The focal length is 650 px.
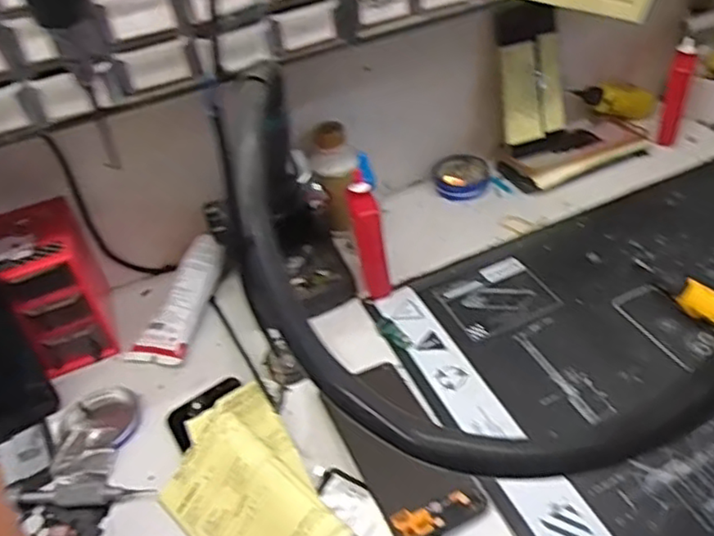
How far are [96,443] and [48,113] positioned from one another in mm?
257

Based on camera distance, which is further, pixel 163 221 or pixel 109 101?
pixel 163 221

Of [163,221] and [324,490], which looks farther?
[163,221]

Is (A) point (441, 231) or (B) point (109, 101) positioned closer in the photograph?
(B) point (109, 101)

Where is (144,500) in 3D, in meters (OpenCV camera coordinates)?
(-0.155, 0.170, 0.487)

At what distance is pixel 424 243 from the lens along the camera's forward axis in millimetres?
667

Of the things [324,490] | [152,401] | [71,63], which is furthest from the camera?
[152,401]

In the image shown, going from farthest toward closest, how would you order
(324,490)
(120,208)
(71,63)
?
(120,208) > (324,490) > (71,63)

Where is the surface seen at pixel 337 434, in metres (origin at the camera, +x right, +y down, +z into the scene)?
(-0.015, 0.130, 0.517)

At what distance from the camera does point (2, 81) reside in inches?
16.60

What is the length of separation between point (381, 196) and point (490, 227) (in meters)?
0.13

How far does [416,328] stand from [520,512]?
0.19m

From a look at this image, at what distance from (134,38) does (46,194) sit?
213 mm

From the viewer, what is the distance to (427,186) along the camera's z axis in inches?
29.22

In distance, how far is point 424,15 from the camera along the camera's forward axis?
1.661ft

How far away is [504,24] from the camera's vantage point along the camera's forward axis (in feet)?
2.15

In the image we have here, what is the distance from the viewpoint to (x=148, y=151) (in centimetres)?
63.5

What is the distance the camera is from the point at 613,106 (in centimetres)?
75.2

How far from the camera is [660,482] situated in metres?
0.45

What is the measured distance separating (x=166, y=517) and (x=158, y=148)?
13.61 inches

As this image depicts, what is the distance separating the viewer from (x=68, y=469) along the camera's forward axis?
0.51 metres

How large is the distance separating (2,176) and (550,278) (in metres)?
0.48

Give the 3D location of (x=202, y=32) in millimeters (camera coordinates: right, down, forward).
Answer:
(-108, -165, 448)
